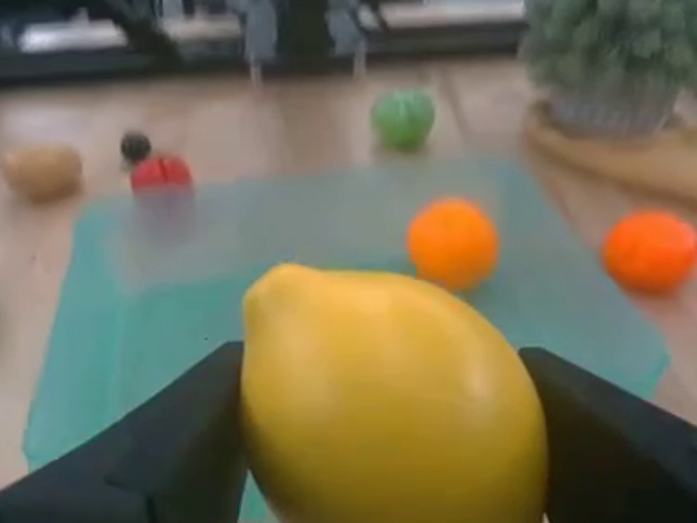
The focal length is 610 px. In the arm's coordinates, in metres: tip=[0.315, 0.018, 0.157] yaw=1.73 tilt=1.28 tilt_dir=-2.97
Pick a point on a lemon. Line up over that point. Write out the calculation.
Lemon: pixel (393, 428)
Where the gripper would land: (383, 386)
Offset right in the image ≈ -0.001 m
Offset up in the image ≈ -0.025 m
Image right, in the arm's axes = (cos(yaw), sin(yaw)) = (cos(1.73), sin(1.73)) = (-0.159, 0.987)
Image up, in the arm's axes = (-sin(yaw), cos(yaw)) = (-0.987, -0.159)
Move = offset right × image right + offset up × image up = -0.001 × (-0.159, 0.987) + (-0.025) × (-0.987, -0.159) = (0.025, 0.003) m
Goal = tip + move = (0.315, 0.018) + (0.025, 0.003) = (0.340, 0.021) m
Distance to move = √(0.025² + 0.003²) = 0.025 m
Lined up before the move (within 0.02 m)? 0.025 ≥ 0.02, so no
